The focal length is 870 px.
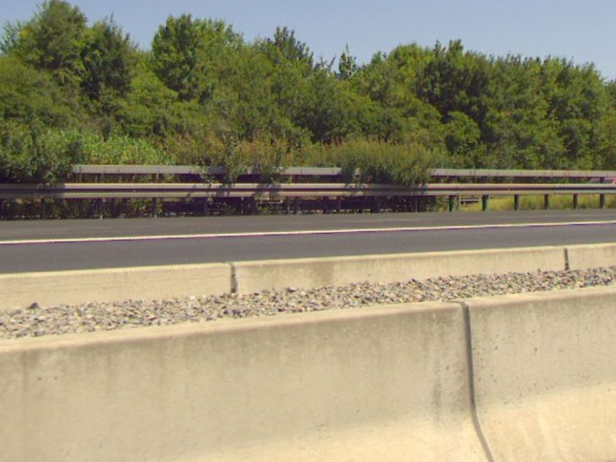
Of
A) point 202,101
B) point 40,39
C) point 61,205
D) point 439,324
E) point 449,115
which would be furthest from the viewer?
point 449,115

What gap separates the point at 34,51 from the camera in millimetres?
45527

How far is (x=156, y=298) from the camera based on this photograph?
5.51 metres

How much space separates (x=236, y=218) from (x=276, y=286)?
12151 mm

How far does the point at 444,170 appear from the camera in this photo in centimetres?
2531

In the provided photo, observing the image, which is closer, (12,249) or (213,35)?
(12,249)

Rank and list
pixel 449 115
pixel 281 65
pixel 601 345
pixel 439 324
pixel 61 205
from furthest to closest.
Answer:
1. pixel 449 115
2. pixel 281 65
3. pixel 61 205
4. pixel 601 345
5. pixel 439 324

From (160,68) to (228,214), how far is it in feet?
121

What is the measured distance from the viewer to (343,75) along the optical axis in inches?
2557

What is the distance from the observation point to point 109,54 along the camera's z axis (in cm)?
4845

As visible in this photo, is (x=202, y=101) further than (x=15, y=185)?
Yes

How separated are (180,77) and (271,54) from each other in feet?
31.0

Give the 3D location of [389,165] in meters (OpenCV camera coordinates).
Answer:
(2.15, -1.71, 23.32)

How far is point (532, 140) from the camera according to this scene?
245 feet

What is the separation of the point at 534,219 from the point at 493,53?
58386 millimetres

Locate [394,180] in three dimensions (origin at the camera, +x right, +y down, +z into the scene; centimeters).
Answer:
(232, -136, 2382)

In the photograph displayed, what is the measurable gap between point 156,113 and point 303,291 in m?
44.0

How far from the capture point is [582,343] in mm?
4463

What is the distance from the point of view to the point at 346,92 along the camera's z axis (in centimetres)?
6203

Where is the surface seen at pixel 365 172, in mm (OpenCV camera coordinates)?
(1522, -1519, 23412)

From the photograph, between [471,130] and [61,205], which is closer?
[61,205]

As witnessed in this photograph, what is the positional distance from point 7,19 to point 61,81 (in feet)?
49.6

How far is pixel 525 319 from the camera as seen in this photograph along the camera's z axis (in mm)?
4256
